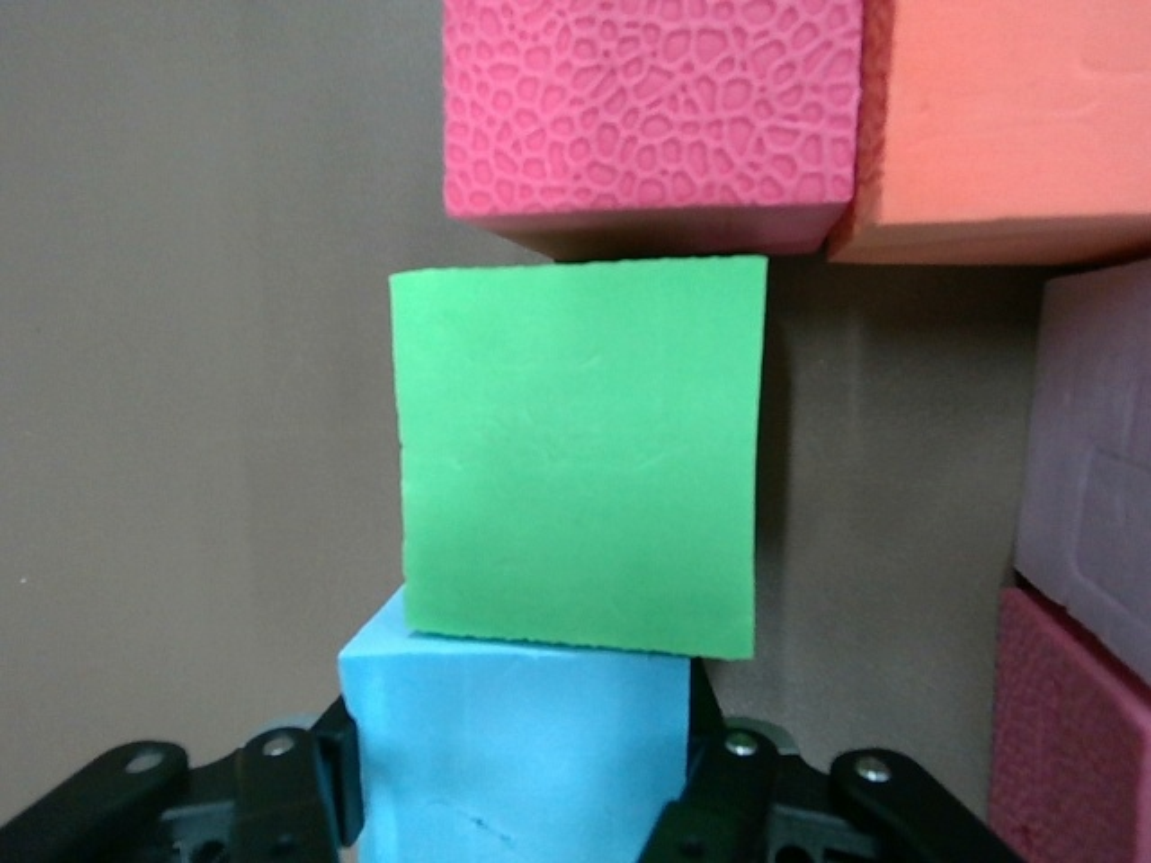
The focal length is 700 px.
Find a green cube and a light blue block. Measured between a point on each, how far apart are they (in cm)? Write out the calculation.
Green cube: pixel (578, 400), depth ≈ 10.7 cm
Light blue block: pixel (522, 754), depth ≈ 11.7 cm
Difference in the image plane ≈ 6.0 cm
Depth difference = 11.7 − 10.7 = 1.0 cm
Straight-line distance = √(difference in the image plane² + depth difference²) = √(6.0² + 1.0²) = 6.1 cm
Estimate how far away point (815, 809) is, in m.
0.104
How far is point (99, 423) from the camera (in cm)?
20.3
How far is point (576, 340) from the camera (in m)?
0.106
